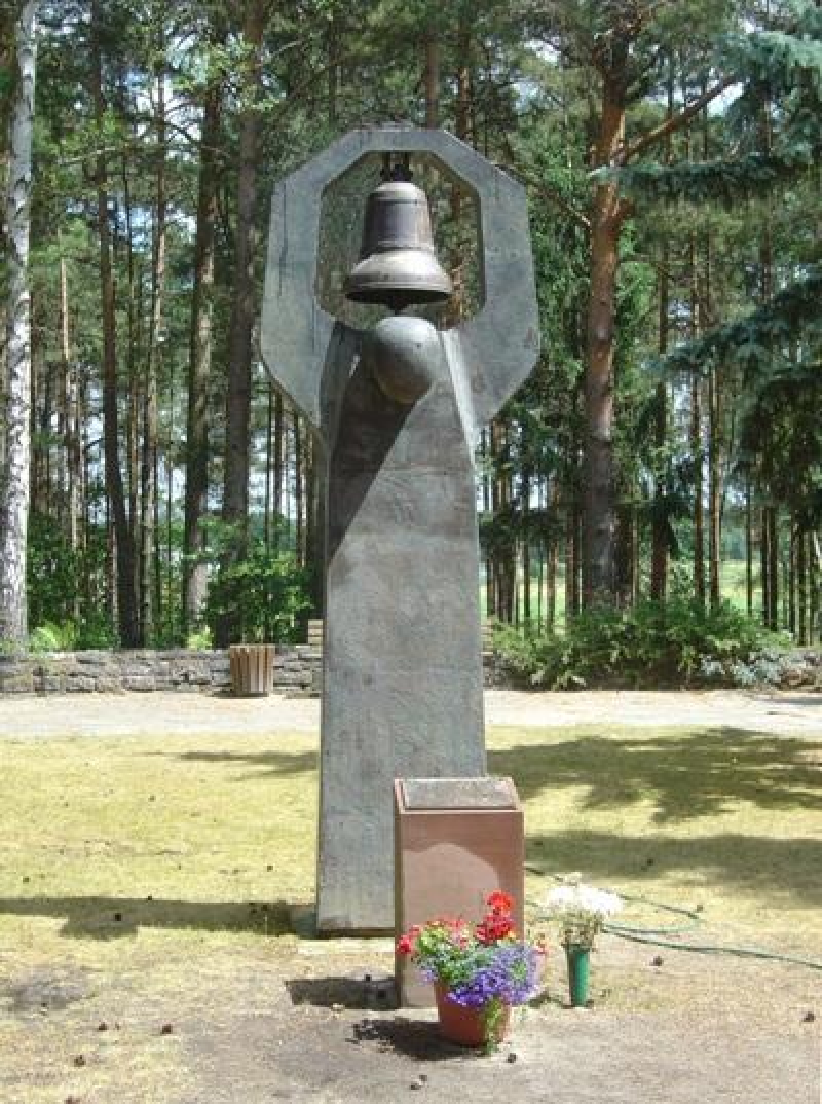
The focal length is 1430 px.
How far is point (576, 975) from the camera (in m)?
5.406
